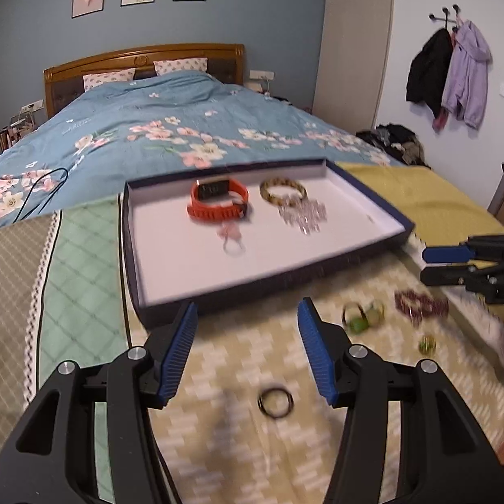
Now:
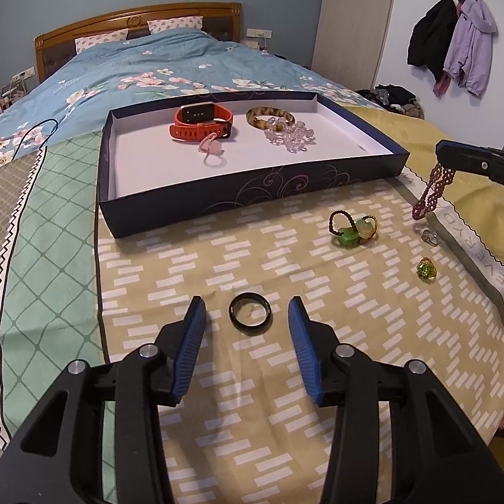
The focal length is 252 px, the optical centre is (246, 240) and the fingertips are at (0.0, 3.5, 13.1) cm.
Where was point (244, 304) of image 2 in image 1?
[270, 397]
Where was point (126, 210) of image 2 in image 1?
[158, 312]
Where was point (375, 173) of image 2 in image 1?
[382, 247]
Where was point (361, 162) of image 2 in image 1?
[370, 246]
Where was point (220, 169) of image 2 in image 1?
[240, 259]
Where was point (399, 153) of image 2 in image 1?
[406, 228]
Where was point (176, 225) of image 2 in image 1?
[204, 318]
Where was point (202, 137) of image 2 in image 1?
[220, 218]
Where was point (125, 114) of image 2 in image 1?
[141, 185]
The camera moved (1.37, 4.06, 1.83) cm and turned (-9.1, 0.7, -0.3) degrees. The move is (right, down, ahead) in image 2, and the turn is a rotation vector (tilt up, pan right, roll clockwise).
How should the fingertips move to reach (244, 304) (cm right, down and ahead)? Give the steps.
Same point in image 1: (270, 397)
Lens distortion: too large to triangulate
Depth by eye ≈ 13.2 cm
Right of the camera = (x - centre x) * depth / focal length = (244 - 246) * 13.2 / 252 = -0.1 cm
Down from the camera = (y - centre y) * depth / focal length = (304 - 240) * 13.2 / 252 = 3.4 cm
From the fingertips = (right, down, depth) - fingertips = (-0.1, 3.4, 13.2) - (0.0, 3.5, 13.1) = (-0.1, -0.1, 0.1) cm
Between the fingers? yes
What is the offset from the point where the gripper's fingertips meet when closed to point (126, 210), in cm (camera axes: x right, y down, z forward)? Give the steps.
Same point in image 1: (158, 312)
Lens distortion: too large to triangulate
Depth by eye ≈ 14.1 cm
Right of the camera ≈ -7.4 cm
Down from the camera ≈ -1.8 cm
From the fingertips = (right, down, depth) - fingertips = (-7.4, -1.8, 14.1) - (0.0, 3.5, 13.1) = (-7.4, -5.3, 1.0) cm
Between the fingers? no
